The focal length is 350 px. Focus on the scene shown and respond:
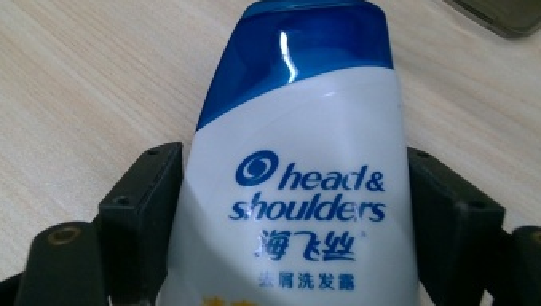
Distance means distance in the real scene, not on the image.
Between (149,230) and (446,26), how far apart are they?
121 millimetres

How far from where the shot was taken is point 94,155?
0.355 ft

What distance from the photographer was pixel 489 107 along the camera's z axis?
0.394 ft

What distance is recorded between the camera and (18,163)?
0.11m

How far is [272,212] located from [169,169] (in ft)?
0.09

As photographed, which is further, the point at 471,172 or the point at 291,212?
the point at 471,172

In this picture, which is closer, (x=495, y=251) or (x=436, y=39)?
(x=495, y=251)

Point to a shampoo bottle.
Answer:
(302, 188)

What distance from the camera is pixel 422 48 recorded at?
124 millimetres

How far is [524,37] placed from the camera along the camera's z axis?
127mm

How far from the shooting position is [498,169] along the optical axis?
0.377 feet

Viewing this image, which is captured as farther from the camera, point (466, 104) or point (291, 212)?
point (466, 104)

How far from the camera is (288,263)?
0.224ft

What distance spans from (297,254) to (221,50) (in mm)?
79

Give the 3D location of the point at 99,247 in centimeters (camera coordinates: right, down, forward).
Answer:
(-3.0, 1.7, 6.0)

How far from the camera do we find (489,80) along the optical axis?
123mm

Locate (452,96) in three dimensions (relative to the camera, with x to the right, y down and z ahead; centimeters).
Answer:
(6.1, -1.9, 12.0)

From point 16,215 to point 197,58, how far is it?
76 millimetres
